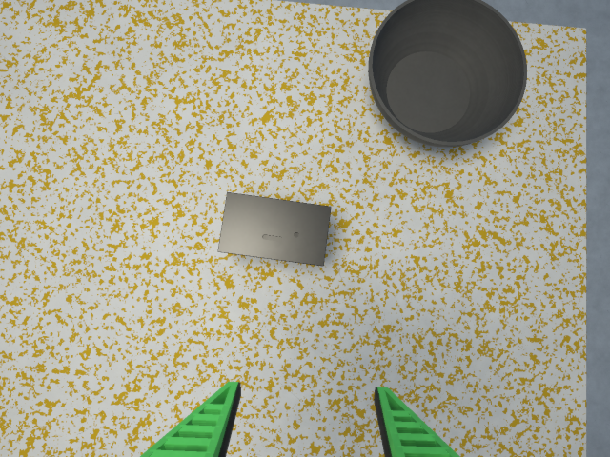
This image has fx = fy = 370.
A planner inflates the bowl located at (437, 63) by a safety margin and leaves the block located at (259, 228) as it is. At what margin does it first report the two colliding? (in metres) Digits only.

0.102

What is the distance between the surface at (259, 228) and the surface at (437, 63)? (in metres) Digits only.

0.275

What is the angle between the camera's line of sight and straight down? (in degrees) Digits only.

5

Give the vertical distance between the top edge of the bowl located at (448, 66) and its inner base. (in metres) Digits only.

0.053

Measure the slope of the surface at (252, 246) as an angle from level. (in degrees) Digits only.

0

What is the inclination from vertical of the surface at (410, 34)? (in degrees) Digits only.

34

